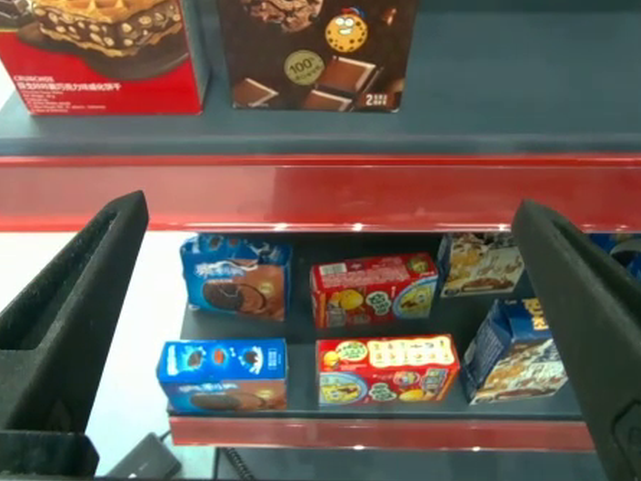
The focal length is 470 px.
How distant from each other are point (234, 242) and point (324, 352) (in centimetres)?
16.1

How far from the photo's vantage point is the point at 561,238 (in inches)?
4.41

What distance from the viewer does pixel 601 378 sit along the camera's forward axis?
0.307 feet

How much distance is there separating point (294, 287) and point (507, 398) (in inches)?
10.97

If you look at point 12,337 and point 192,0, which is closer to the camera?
point 12,337

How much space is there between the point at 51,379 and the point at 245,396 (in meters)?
0.44

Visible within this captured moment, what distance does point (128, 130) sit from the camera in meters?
0.24

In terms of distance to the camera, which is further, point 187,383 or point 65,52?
point 187,383

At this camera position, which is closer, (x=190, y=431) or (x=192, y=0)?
(x=192, y=0)

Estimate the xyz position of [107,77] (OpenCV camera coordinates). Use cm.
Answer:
(-10.6, -8.1, 22.7)

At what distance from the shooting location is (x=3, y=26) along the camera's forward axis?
0.21 metres

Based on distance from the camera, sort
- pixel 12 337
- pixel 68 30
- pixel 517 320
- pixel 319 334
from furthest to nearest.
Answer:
pixel 319 334
pixel 517 320
pixel 68 30
pixel 12 337

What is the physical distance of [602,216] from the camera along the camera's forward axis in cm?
24.9

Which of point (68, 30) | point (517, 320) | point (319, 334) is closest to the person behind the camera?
point (68, 30)

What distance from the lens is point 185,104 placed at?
24.1 cm

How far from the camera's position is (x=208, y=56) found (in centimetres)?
25.3

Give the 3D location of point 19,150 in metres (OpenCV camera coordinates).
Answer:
(-0.155, -0.046, 0.231)

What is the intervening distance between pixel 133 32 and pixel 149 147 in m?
0.05

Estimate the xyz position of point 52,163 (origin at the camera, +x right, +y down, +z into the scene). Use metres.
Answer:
(-0.134, -0.039, 0.227)

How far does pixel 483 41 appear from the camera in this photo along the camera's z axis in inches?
11.73

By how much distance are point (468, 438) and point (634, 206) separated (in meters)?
0.38

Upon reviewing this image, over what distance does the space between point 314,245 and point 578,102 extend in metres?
0.37

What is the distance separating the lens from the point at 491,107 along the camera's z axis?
0.25m
